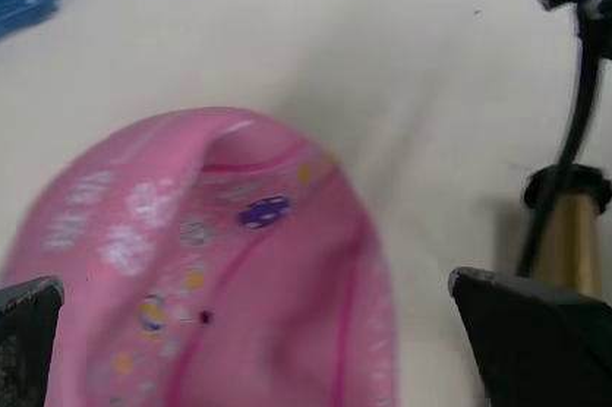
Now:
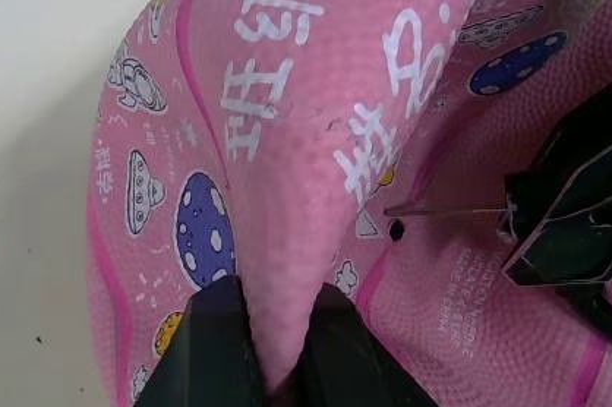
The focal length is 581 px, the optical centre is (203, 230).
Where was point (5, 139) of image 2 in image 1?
out of view
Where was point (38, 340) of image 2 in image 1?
out of view
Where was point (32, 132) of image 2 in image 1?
out of view
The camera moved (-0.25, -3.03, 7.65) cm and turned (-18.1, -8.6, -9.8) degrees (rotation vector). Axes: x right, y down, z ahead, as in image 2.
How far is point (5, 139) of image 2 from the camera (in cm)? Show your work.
Same point in image 1: out of view, so can't triangulate
Depth ≈ 26.0 cm
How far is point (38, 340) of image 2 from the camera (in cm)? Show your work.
Same point in image 1: out of view, so can't triangulate
Depth ≈ 21.7 cm
